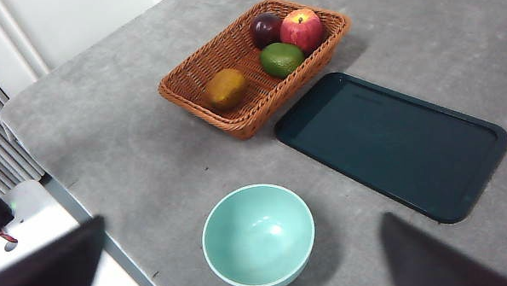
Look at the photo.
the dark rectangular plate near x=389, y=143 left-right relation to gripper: right
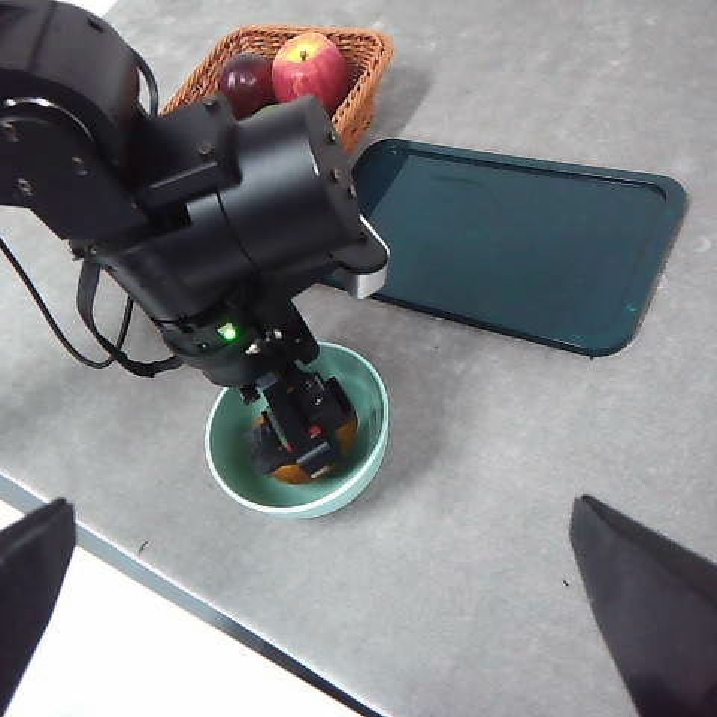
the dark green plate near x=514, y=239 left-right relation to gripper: right
